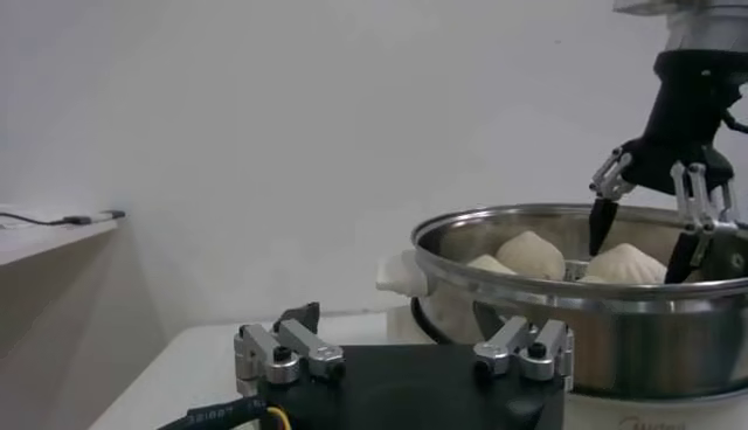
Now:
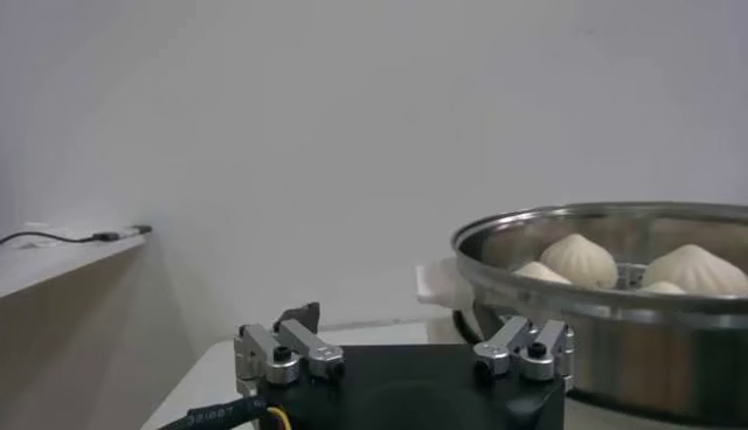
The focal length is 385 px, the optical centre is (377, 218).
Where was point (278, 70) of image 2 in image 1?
[256, 63]
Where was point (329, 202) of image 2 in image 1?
[302, 194]
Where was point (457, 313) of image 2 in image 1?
[415, 302]
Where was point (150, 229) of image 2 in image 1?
[123, 215]
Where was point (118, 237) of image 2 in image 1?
[90, 221]
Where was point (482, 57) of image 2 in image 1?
[453, 61]
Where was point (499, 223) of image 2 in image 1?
[457, 220]
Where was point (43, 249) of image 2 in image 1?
[12, 230]
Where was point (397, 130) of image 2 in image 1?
[371, 126]
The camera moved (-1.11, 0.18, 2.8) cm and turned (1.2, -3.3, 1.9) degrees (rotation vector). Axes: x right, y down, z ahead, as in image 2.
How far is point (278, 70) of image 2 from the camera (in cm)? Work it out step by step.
In image 1: (256, 63)
Lens distortion: small
Corrected for the turn = (256, 63) rotated by (-1.2, 3.3, -1.9) degrees = (276, 78)
Shift in y = 78 - 70 = 8 px, too small to triangulate
Depth: about 60.5 cm
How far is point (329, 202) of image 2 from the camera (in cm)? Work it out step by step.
In image 1: (302, 194)
Lens distortion: small
Corrected for the turn = (302, 194) rotated by (-1.2, 3.3, -1.9) degrees = (324, 204)
Shift in x = 324 - 329 = -5 px, too small to triangulate
Depth: about 64.5 cm
